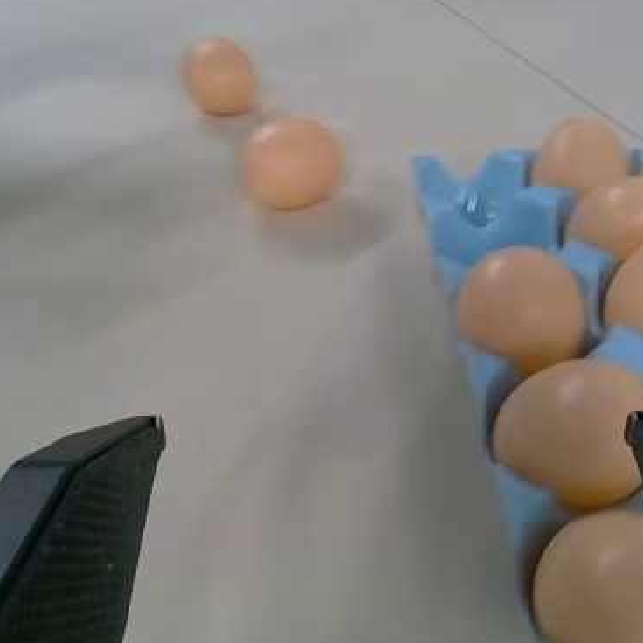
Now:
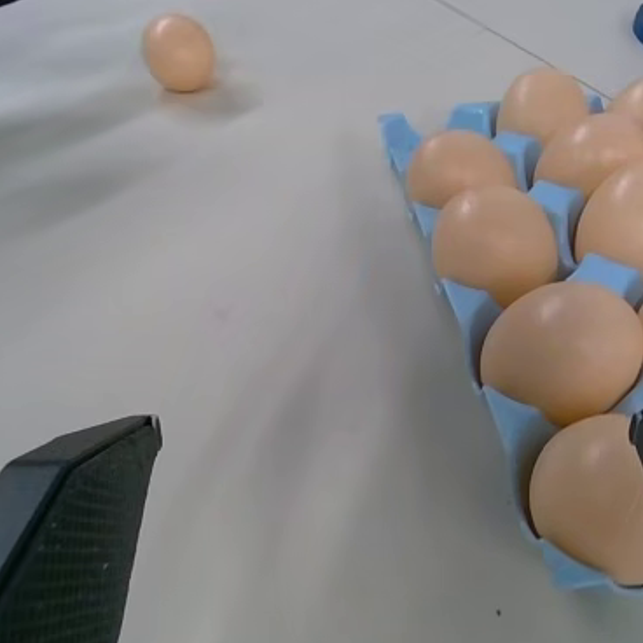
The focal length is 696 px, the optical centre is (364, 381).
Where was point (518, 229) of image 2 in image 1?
[544, 297]
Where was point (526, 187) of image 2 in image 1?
[557, 247]
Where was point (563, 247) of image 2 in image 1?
[591, 312]
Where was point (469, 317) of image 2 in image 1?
[486, 385]
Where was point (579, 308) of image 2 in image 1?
[601, 391]
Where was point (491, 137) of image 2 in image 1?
[525, 188]
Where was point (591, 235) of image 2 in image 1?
[621, 304]
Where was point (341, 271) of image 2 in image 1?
[362, 319]
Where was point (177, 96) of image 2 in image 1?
[215, 119]
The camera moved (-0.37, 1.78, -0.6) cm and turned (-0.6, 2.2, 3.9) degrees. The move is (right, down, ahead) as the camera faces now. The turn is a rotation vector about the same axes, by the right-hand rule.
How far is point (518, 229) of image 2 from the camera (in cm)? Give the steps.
Same point in image 1: (544, 297)
Lens distortion: small
Without the rotation = (544, 297) rotated by (0.6, -2.2, -3.9) degrees = (510, 279)
Disparity in y = 279 − 229 = 50 px
Pixels from centre = 279 − 381 = -102 px
Depth = (focal length × move down − pixels from centre × move ahead) ÷ disparity = (696 × 1.78 − (-102) × (-0.6)) ÷ 50 = (1238.88 − 61.2) ÷ 50 = 1177.68 ÷ 50 = 23.6 cm
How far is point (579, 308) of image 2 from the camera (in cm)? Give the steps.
Same point in image 1: (601, 391)
Lens distortion: small
Without the rotation = (601, 391) rotated by (0.6, -2.2, -3.9) degrees = (571, 369)
Disparity in y = 369 − 308 = 61 px
Pixels from centre = 369 − 381 = -12 px
Depth = (focal length × move down − pixels from centre × move ahead) ÷ disparity = (696 × 1.78 − (-12) × (-0.6)) ÷ 61 = (1238.88 − 7.2) ÷ 61 = 1231.68 ÷ 61 = 20.2 cm
